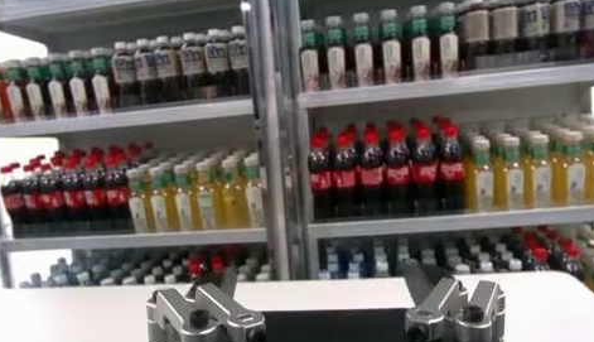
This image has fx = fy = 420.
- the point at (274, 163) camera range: 41.6 inches
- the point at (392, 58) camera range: 43.5 inches
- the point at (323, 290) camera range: 23.2 inches
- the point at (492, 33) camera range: 41.8 inches
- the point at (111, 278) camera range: 52.4 inches
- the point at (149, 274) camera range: 54.3 inches
